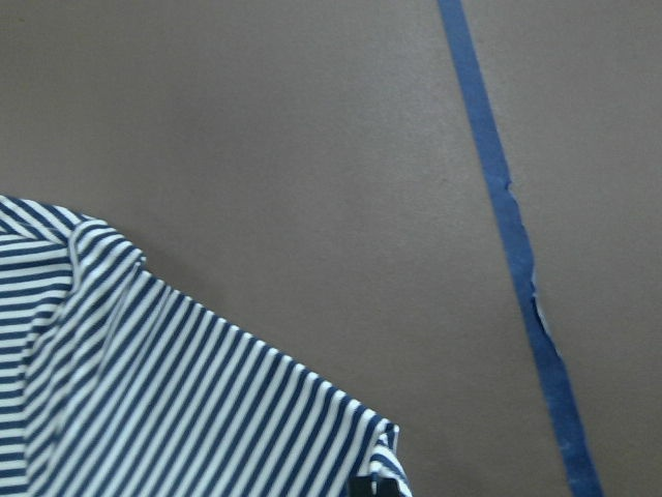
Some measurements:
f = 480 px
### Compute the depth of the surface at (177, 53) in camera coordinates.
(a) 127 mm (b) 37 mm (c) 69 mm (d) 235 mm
d

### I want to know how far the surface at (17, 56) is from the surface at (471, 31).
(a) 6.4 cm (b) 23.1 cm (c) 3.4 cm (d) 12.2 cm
b

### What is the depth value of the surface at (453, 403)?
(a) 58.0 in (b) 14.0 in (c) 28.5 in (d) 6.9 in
d

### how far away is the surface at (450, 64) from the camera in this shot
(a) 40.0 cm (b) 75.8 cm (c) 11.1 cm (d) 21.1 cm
d

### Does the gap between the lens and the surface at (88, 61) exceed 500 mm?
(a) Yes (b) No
b

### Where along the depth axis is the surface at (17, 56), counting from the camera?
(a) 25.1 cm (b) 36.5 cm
a

